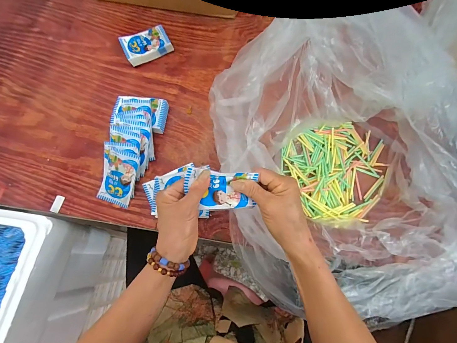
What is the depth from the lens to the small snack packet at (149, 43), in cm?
57.7
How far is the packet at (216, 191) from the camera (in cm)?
33.0
